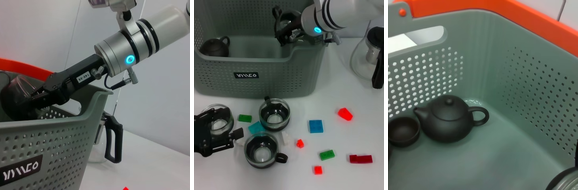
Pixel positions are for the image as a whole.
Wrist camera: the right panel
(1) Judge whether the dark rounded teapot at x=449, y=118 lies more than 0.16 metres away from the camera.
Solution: Yes
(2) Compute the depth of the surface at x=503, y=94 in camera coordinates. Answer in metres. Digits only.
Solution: 0.396
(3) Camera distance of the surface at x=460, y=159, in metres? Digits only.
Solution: 0.354
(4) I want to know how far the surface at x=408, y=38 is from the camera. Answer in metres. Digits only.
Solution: 0.582
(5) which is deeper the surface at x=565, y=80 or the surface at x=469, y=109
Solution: surface at x=469, y=109
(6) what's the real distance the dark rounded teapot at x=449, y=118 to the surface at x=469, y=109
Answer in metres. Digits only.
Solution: 0.040
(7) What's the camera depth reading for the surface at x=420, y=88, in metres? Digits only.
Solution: 0.367
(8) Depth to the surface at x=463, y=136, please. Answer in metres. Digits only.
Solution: 0.367
